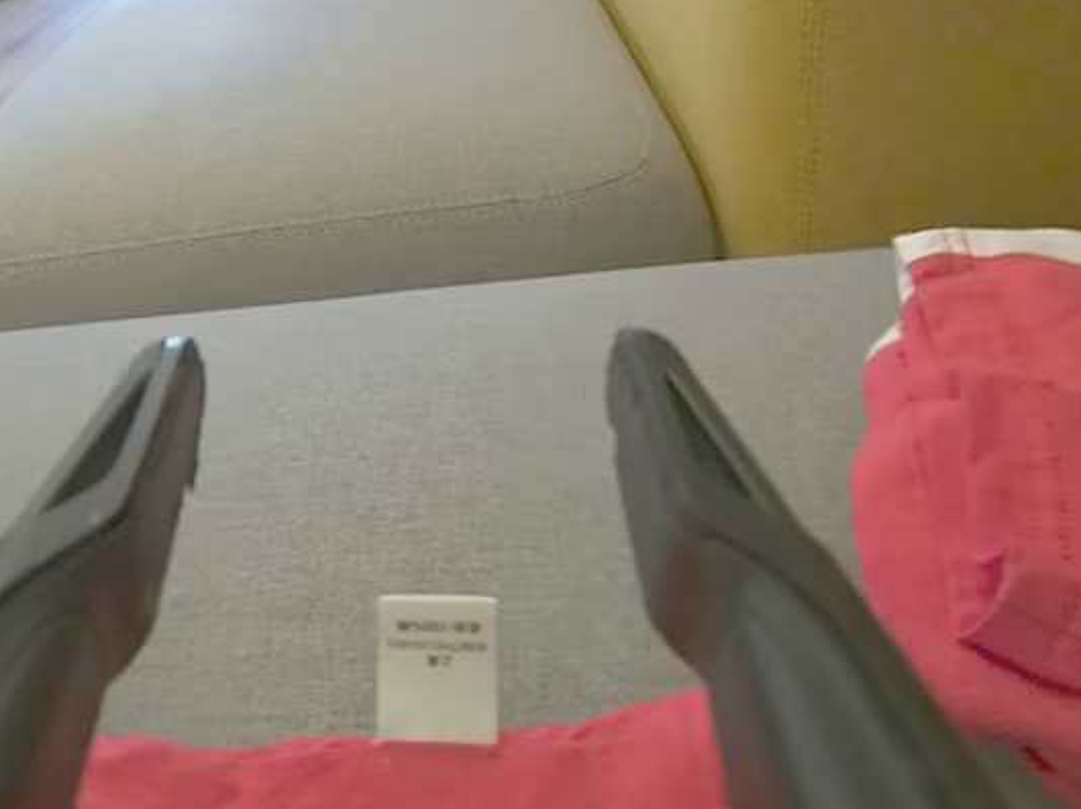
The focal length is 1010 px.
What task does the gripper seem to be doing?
It seems to be reaching to pick up or handle the pink cloth item on the sofa.
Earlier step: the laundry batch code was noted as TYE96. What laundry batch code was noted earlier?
The laundry batch code noted earlier was TYE96.
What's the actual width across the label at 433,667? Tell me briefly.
Maybe 28 mm.
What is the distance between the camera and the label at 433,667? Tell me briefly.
Somewhere near 230 mm.
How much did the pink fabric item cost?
Can't tell from the photo
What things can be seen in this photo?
Gripper jaws, pink fabric, a tag, a sofa
